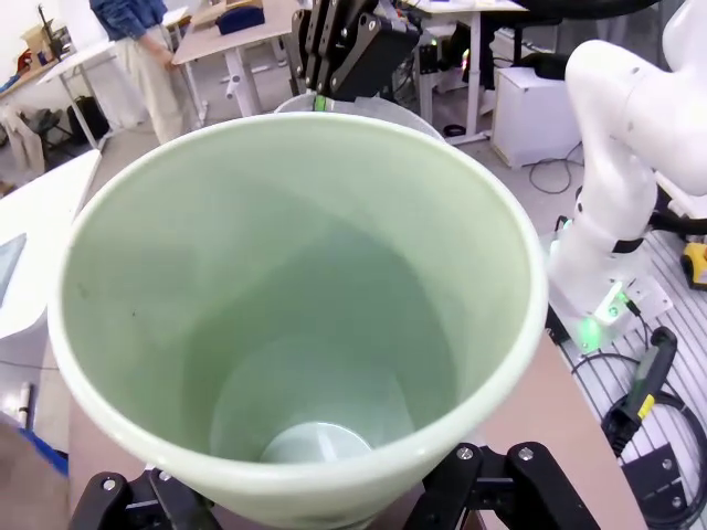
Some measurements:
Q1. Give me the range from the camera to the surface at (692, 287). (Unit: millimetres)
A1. Roughly 567 millimetres.

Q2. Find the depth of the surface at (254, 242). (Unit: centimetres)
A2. Roughly 11.6 centimetres.

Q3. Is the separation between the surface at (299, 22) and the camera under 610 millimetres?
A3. Yes.

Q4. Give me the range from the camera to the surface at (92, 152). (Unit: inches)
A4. Roughly 35.2 inches.

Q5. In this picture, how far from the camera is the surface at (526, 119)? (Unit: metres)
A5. Roughly 1.757 metres.

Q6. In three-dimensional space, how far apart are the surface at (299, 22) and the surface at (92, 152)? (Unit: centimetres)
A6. Roughly 92.2 centimetres.

